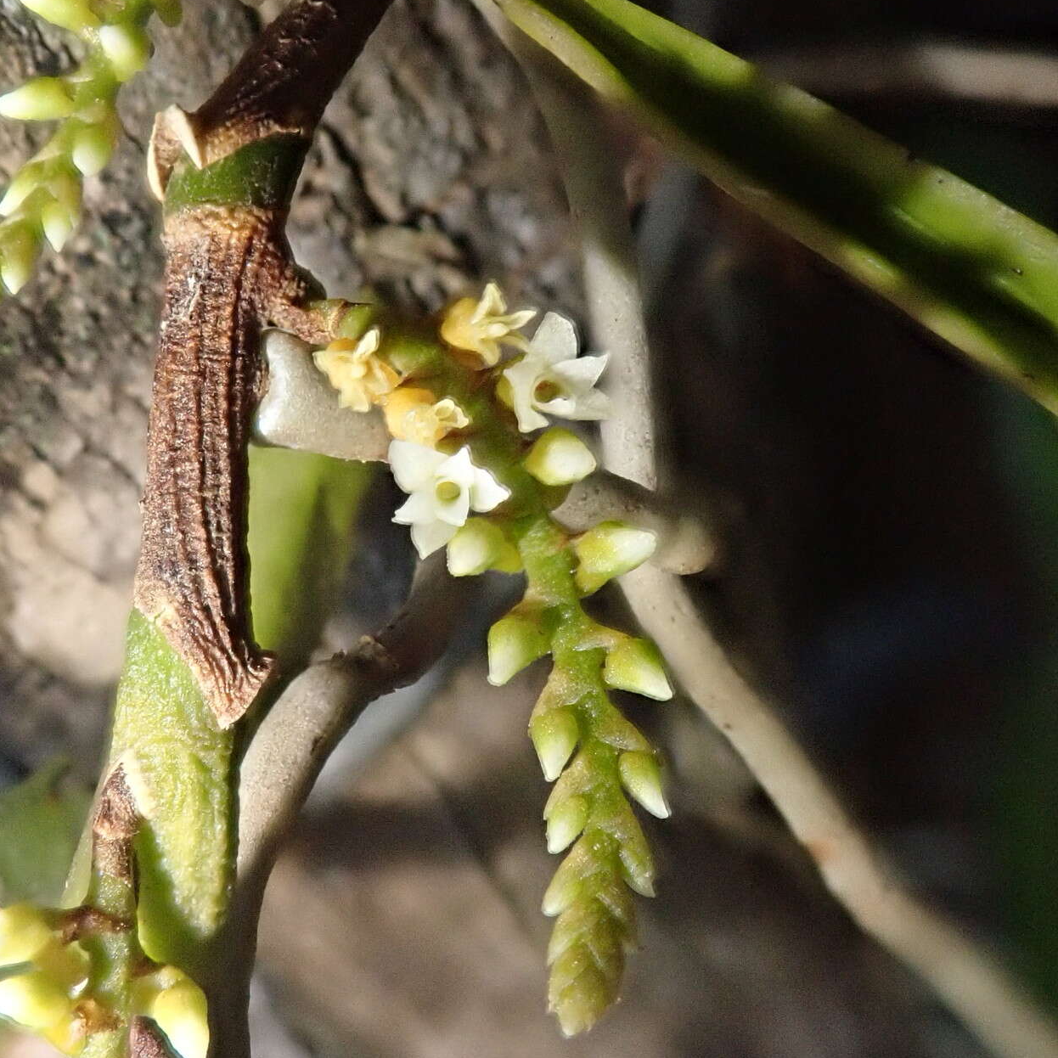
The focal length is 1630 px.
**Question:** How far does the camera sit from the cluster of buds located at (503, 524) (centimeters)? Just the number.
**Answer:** 7.8

